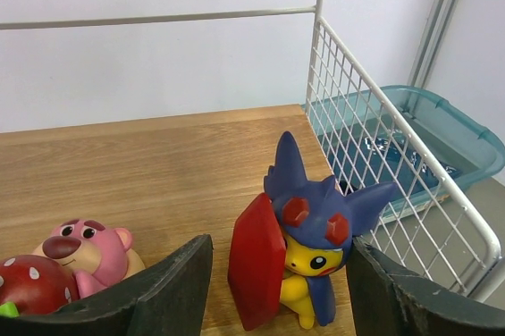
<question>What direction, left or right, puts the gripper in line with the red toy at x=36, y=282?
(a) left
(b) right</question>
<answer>a</answer>
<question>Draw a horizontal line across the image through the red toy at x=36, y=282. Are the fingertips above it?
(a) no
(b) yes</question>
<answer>b</answer>
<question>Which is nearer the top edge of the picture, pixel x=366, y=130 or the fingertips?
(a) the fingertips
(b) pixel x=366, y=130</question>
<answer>b</answer>
